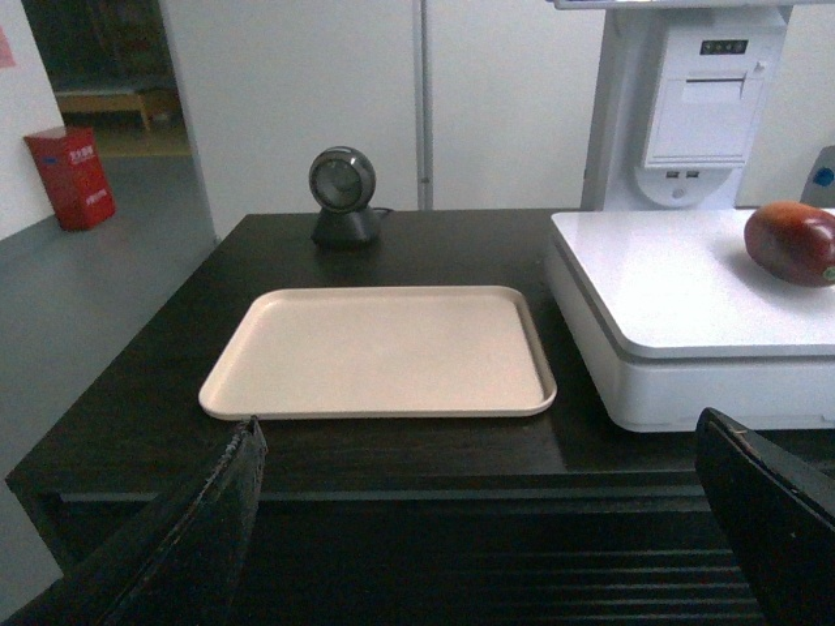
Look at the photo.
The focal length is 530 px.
the mango near 792,243 separation from fingertips: 0.41 m
